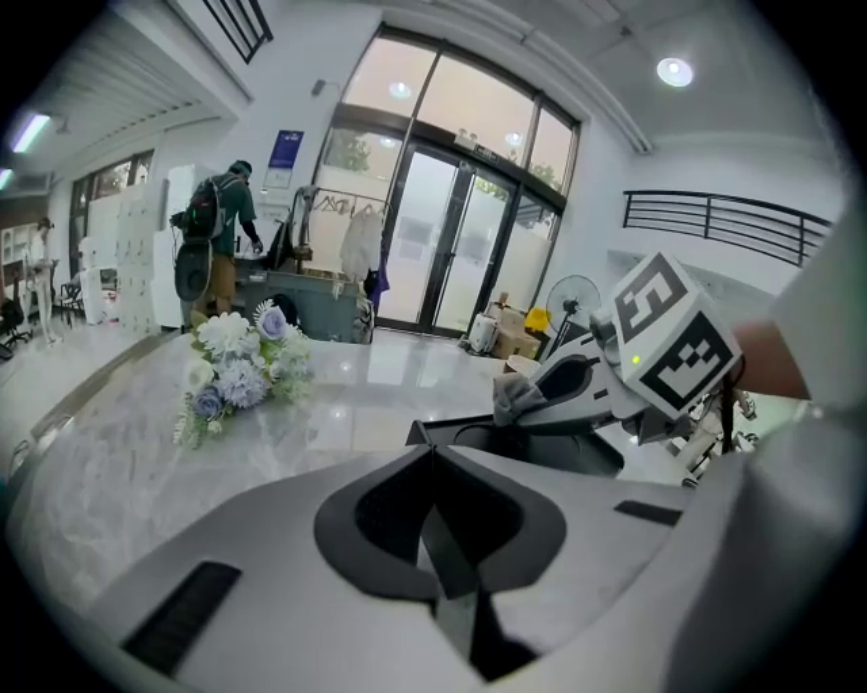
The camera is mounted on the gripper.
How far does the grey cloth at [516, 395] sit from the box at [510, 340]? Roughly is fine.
2.5 meters
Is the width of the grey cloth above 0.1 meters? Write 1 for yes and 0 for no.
0
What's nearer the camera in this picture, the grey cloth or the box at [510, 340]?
the grey cloth
